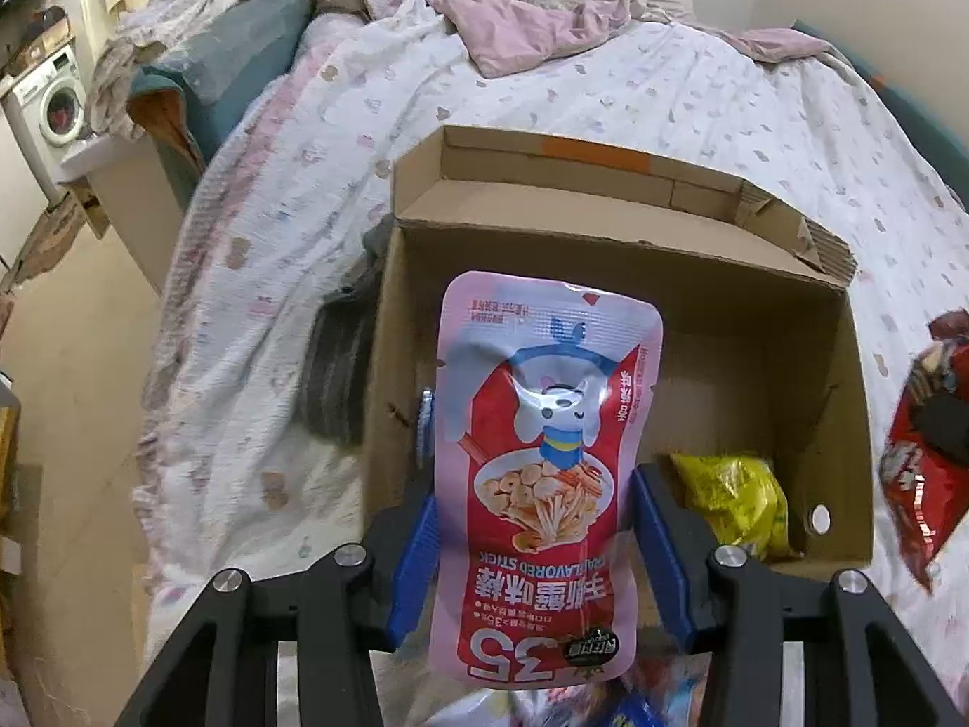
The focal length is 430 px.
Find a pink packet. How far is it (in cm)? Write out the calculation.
Location: (545, 383)
Endpoints: (435, 475), (626, 491)
Size in pixels = √((626 − 435)² + (491 − 475)²) = 192 px
Real size ≈ 4.8 cm
Distance from the camera = focal length × real size / size in pixels = 430 × 4.8 / 192 = 10.8 cm
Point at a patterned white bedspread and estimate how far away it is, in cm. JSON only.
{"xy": [241, 487], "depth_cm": 23.8}
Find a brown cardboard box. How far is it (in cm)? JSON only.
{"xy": [760, 357], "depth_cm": 32.2}
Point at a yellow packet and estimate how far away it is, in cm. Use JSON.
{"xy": [736, 490], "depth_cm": 24.4}
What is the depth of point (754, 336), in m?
0.31
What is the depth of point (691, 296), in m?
0.26
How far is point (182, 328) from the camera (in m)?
0.29
